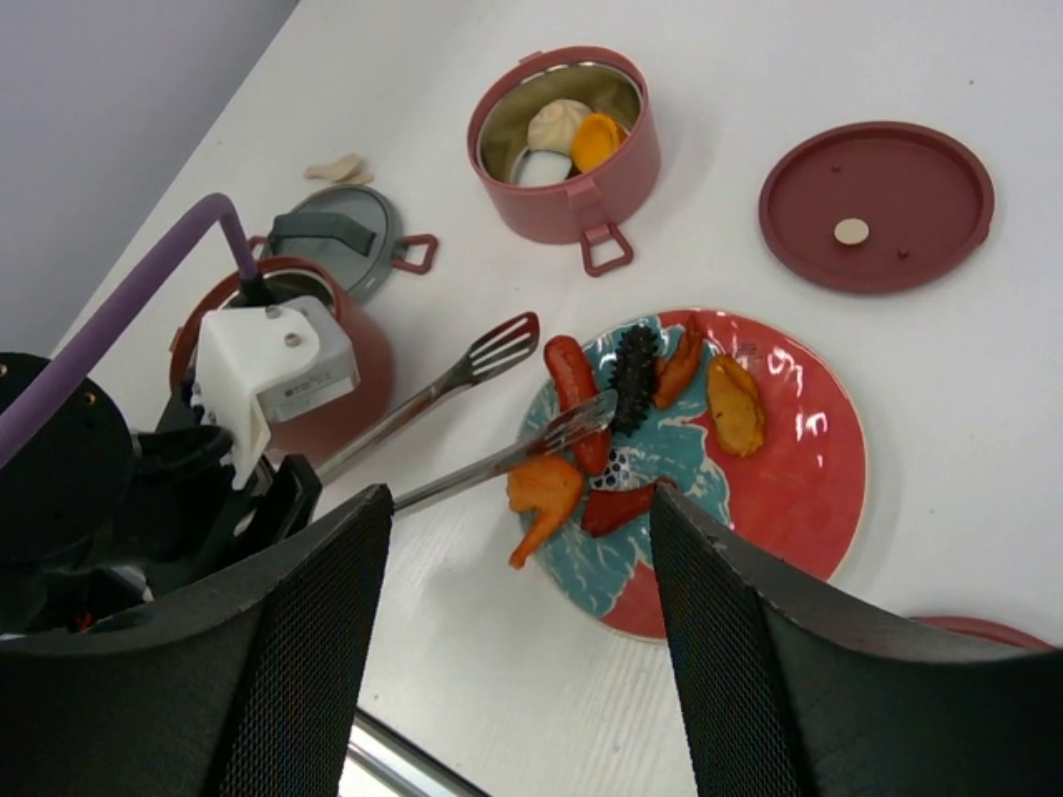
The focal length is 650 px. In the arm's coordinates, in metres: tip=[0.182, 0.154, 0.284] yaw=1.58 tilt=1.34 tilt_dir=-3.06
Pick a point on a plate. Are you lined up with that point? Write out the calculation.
Plate: at (791, 498)
Going straight down, the gripper lands at: (665, 632)
Gap right in the image ≈ 0.082 m
Gap up in the image ≈ 0.068 m
Image right, in the arm's axes = (cos(yaw), sin(yaw)) = (cos(1.58), sin(1.58)) = (-0.009, 1.000)
Image up, in the arm's axes = (-sin(yaw), cos(yaw)) = (-1.000, -0.009)
Move = gap right * image right + gap up * image up = 0.082 * (-0.009, 1.000) + 0.068 * (-1.000, -0.009) = (-0.069, 0.081) m
Target = tip + move = (0.182, 0.154) + (-0.069, 0.081) = (0.113, 0.235) m
Distance to move = sqrt((-0.069)^2 + 0.081^2) = 0.106 m
Lined up (within 0.02 m)? 0.106 >= 0.02, so no
